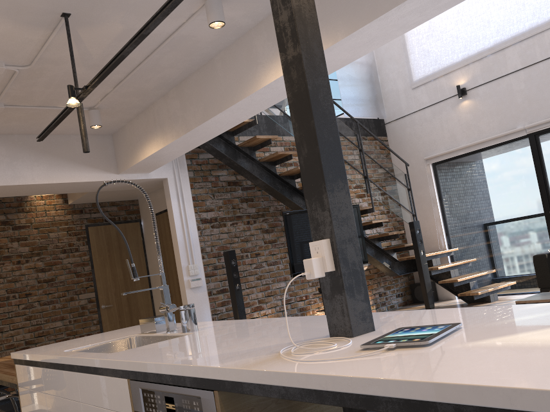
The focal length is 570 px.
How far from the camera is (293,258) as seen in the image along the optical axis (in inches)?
248

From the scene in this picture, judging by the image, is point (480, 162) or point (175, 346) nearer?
point (175, 346)

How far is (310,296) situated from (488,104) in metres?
3.52

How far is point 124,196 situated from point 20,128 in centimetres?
235

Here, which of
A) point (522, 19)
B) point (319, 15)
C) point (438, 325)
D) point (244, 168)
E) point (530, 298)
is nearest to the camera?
point (438, 325)

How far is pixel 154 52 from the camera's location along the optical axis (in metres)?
4.27

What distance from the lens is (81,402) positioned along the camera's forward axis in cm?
253

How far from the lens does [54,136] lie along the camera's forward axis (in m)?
5.95

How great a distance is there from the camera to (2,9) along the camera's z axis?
3.34 meters

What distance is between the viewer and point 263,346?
1776 mm

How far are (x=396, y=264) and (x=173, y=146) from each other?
3.94 meters

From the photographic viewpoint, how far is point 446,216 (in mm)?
8363

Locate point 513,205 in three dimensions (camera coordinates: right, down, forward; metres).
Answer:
(3.18, 0.00, 7.52)

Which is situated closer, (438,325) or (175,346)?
(438,325)

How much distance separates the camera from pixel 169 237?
24.8ft

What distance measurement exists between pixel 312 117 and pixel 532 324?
0.83 m

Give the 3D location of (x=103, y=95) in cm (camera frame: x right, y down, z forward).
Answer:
(-149, -96, 503)

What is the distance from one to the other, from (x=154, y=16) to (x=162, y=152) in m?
3.08

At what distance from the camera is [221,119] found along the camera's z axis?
4.77 m

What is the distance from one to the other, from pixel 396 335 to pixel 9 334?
21.8ft

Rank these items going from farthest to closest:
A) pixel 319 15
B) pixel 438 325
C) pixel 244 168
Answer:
pixel 244 168 → pixel 319 15 → pixel 438 325

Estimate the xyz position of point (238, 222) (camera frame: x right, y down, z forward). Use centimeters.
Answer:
(-46, 20, 708)

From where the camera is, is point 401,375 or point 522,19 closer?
point 401,375
